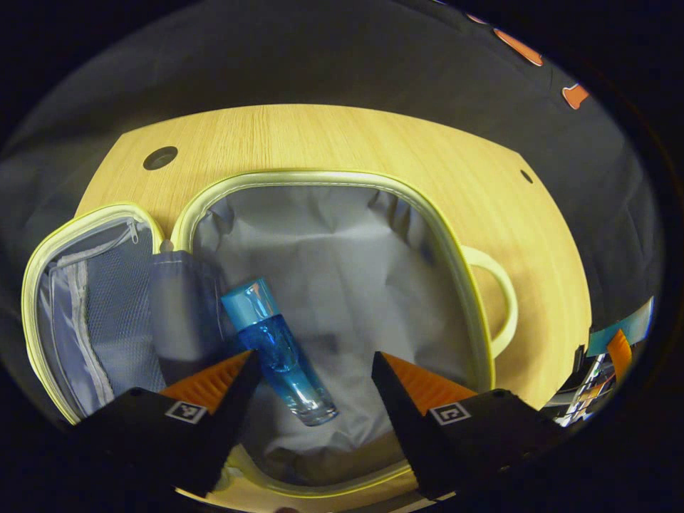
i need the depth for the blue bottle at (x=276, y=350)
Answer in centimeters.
Looks like 14.5cm.
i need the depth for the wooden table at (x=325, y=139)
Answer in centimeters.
Looks like 30.9cm.
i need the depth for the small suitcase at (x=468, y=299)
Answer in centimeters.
Looks like 16.7cm.
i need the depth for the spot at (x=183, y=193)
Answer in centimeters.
Looks like 22.1cm.
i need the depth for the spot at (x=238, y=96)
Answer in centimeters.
Looks like 27.0cm.
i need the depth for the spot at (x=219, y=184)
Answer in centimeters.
Looks like 15.5cm.
